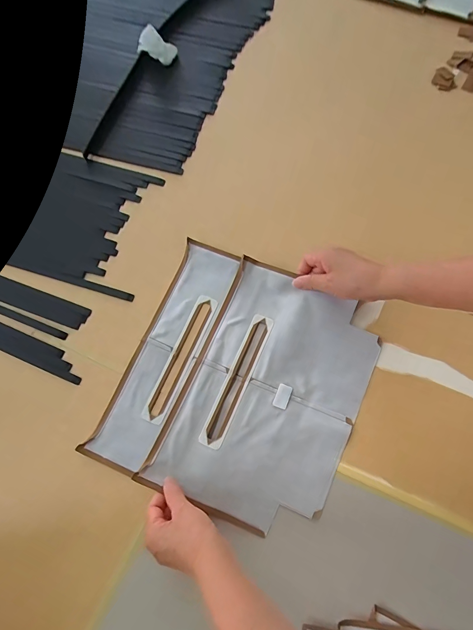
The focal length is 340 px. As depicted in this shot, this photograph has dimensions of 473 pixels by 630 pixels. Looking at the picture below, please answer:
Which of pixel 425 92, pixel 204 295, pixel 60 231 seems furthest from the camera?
pixel 425 92

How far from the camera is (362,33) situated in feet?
2.36

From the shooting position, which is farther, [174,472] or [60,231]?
[60,231]

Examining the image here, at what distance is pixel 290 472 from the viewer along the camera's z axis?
16.93 inches

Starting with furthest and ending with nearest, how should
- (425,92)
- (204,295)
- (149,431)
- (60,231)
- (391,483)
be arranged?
(425,92) > (60,231) > (204,295) > (149,431) > (391,483)

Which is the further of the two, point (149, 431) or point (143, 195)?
point (143, 195)

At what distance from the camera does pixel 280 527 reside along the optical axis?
0.41 metres

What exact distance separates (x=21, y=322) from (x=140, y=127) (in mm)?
377

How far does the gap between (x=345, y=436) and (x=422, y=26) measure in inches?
29.11

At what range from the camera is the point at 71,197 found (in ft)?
1.96

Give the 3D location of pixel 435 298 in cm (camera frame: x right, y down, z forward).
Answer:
(23.3, -1.5, 38.9)

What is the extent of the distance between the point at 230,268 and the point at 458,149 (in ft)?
1.82

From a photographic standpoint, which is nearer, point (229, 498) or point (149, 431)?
point (229, 498)

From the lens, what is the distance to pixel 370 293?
1.427 ft

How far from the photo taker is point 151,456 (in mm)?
438

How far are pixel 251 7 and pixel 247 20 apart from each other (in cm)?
3.0

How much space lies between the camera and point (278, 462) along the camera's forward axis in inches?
17.15

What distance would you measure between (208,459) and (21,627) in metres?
0.32

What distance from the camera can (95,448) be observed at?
0.47 meters

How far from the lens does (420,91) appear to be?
64.8cm

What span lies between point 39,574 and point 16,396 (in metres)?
0.24

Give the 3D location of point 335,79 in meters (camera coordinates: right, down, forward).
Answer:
(0.220, -0.496, 0.802)

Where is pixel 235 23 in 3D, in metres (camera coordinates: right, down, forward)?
(0.003, -0.517, 0.703)
